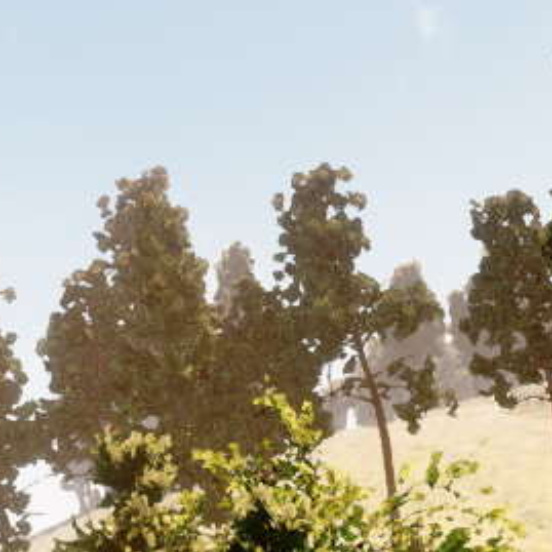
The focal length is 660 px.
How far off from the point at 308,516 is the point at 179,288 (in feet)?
120

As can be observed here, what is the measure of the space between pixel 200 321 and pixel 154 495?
75.8 ft

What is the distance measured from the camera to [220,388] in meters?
44.0

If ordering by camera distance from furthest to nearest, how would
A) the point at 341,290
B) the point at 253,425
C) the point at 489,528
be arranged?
the point at 489,528 > the point at 253,425 > the point at 341,290

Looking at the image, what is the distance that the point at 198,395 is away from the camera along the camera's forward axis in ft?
154

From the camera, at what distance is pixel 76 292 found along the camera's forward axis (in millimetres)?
54562

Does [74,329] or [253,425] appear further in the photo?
[74,329]

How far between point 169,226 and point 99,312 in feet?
29.3

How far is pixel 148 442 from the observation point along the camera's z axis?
2497 cm

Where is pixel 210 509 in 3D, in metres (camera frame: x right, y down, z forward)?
(-4.56, 16.48, 44.36)

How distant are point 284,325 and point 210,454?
1142 inches

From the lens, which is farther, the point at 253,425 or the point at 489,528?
the point at 489,528

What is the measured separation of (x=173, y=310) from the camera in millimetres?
45535

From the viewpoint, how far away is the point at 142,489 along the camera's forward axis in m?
23.3

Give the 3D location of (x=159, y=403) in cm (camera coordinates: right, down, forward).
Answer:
(-773, 875, 4376)

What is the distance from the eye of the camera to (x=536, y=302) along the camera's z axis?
36.1 metres

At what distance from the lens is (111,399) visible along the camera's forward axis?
45632mm

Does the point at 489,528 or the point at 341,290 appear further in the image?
the point at 489,528

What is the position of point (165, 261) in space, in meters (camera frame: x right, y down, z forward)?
(-7.71, -0.63, 47.95)

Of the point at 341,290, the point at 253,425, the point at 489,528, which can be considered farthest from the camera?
the point at 489,528

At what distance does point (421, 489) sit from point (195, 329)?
33976 millimetres

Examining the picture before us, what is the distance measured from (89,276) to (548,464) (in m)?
47.7

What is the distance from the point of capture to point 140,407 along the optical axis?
44105 millimetres
